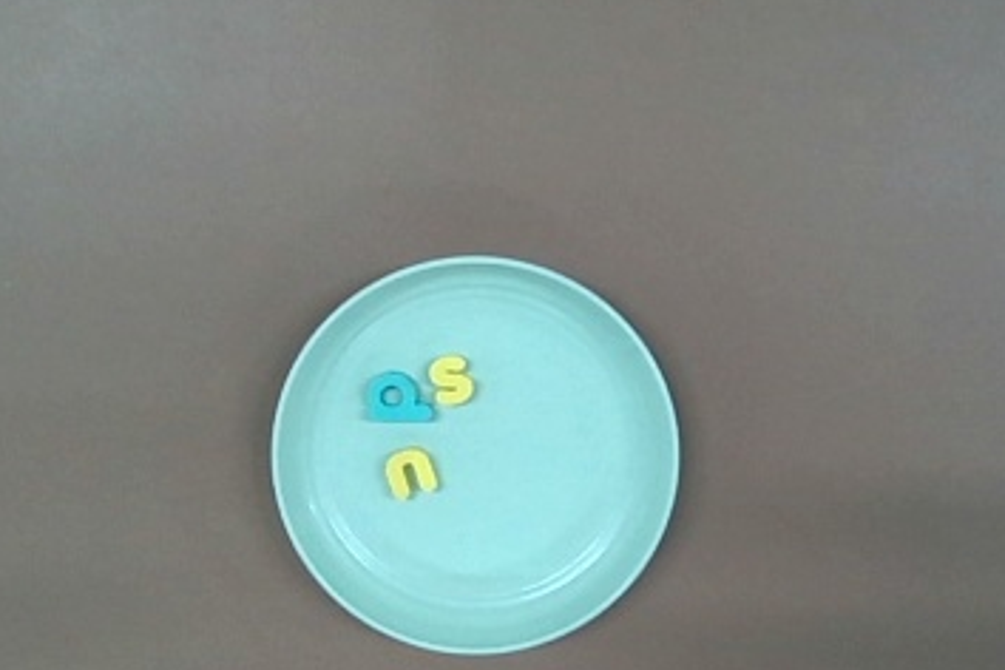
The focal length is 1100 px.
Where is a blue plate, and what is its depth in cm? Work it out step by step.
Pixel: (540, 520)
Edge pixels: (273, 457), (677, 457)
Apparent span = 677 - 273 = 404 px
Physical span: about 19.7 cm
Distance from the camera = focal length * physical span / apparent span = 1100 * 19.7 / 404 = 53.6 cm
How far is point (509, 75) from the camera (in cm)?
52.9
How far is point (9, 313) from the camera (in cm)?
54.8
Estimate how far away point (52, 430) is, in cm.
55.9
